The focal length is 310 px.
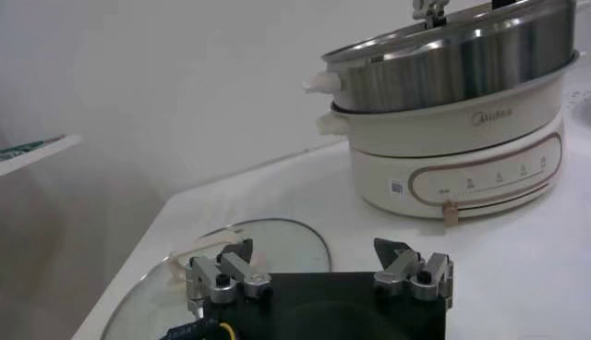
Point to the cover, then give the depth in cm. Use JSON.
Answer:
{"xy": [278, 242], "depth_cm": 43.3}

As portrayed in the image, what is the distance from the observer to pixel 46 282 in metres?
0.856

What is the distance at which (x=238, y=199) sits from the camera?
615mm

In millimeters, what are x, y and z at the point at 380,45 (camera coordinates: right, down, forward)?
(87, -132, 309)

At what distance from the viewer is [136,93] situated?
69.1cm

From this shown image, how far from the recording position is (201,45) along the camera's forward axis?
0.665 m

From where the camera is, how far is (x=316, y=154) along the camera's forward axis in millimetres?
720

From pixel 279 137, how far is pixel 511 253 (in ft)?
1.790

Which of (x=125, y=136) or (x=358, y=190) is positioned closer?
(x=358, y=190)

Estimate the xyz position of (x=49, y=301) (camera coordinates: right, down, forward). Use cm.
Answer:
(-71.8, 36.8, 87.9)

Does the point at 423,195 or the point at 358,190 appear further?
the point at 358,190

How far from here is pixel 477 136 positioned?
1.021ft

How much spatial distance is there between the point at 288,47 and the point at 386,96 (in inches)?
16.46

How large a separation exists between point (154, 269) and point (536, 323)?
459 millimetres

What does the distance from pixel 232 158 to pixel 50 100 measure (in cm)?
42.4

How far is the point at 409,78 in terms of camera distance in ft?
1.003

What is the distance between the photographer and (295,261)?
386 millimetres

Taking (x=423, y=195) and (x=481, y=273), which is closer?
(x=481, y=273)
